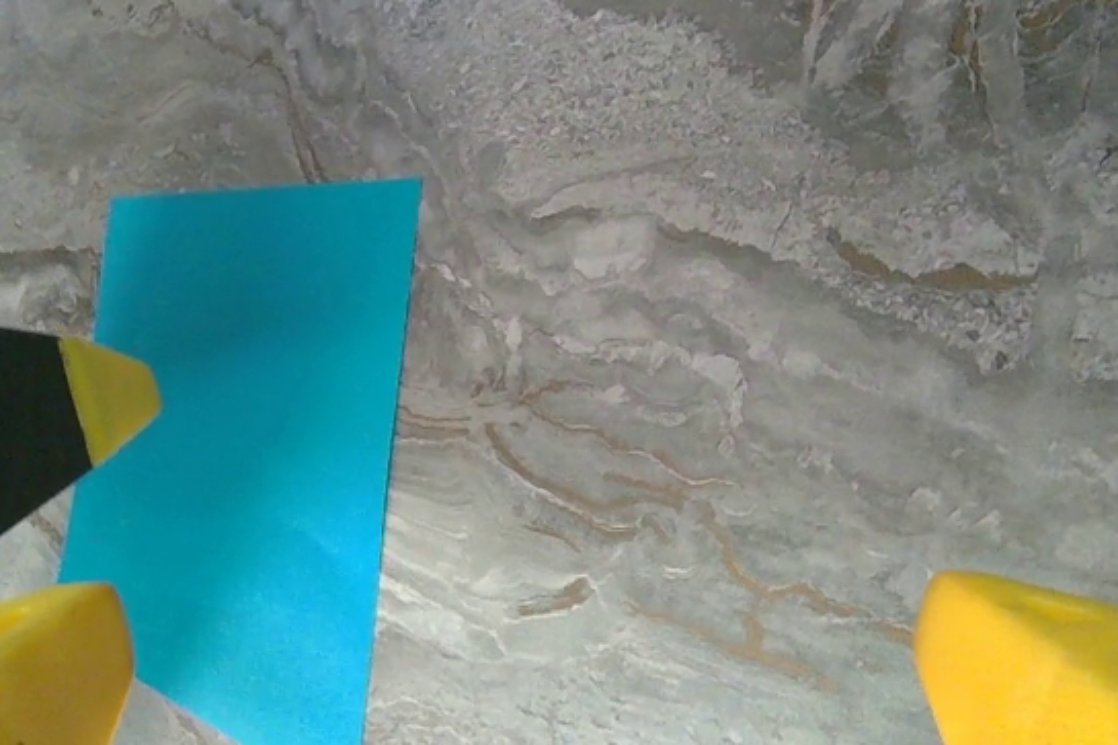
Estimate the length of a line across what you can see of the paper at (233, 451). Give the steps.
Real span ≈ 19.6 cm
Edges: (205, 721), (261, 190)
Span in pixels = √((261 - 205)² + (721 - 190)²) = 534 px
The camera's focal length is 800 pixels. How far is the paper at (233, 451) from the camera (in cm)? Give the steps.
Distance from the camera = focal length · real span / span in pixels = 800 · 19.6 / 534 = 29.4 cm
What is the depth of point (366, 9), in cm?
27.5
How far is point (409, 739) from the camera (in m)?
0.233
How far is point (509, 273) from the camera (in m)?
0.227
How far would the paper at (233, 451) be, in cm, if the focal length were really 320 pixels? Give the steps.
Distance from the camera = focal length · real span / span in pixels = 320 · 19.6 / 534 = 11.7 cm
